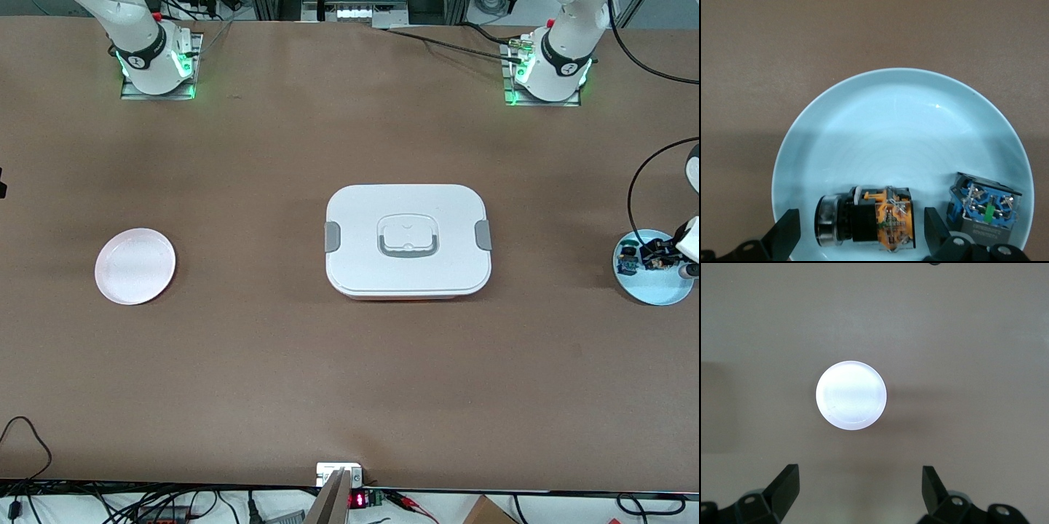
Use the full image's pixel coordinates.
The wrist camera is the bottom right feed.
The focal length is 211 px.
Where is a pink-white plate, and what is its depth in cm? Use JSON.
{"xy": [850, 395], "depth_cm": 55.9}
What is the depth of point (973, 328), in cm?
53.6
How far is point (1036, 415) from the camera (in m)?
0.58
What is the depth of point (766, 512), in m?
0.10
